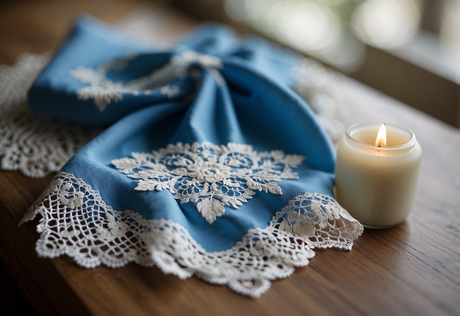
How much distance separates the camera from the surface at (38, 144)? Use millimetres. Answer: about 635 mm
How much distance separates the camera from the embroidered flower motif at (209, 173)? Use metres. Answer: about 0.558 m
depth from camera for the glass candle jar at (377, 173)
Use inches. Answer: about 20.3 in
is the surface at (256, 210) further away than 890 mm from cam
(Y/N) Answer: N
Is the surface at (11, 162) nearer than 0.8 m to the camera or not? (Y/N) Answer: Y
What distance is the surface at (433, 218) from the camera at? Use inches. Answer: about 22.1 in
